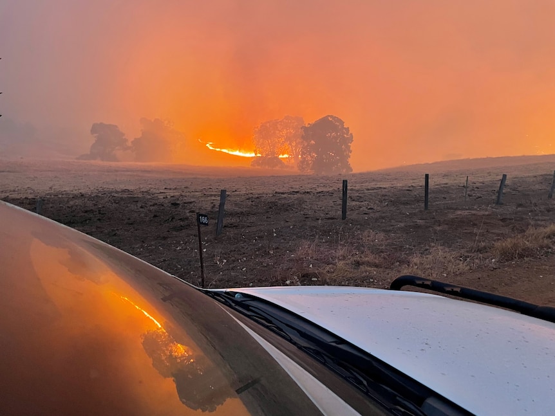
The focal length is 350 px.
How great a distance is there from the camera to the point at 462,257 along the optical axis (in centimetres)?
679

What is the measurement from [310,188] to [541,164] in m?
37.8

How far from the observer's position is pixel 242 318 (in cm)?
169

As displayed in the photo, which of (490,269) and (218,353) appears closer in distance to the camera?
(218,353)

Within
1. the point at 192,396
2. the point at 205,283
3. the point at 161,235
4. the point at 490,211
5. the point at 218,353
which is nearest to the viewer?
the point at 192,396

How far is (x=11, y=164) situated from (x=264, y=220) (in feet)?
199

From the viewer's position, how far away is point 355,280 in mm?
5848

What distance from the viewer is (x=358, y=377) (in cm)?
142

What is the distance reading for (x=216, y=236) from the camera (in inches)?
371

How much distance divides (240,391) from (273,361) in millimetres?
281

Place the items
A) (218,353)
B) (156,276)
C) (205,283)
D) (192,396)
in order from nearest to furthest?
1. (192,396)
2. (218,353)
3. (156,276)
4. (205,283)

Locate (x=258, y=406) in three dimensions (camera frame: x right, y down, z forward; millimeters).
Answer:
(-51, 534, 944)

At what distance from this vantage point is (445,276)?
5836 millimetres

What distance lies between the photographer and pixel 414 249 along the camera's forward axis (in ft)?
25.3

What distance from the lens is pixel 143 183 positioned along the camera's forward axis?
38.5 metres

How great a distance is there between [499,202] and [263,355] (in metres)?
16.4

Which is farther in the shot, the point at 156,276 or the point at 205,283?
the point at 205,283

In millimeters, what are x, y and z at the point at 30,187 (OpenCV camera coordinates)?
(-21281, -1776, 30312)

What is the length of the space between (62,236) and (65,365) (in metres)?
0.88

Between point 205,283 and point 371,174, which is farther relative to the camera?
point 371,174

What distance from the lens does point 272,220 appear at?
12.0 metres

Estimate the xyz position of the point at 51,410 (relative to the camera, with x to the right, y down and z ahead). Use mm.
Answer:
(-453, 407, 706)

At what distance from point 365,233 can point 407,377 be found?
7912 millimetres
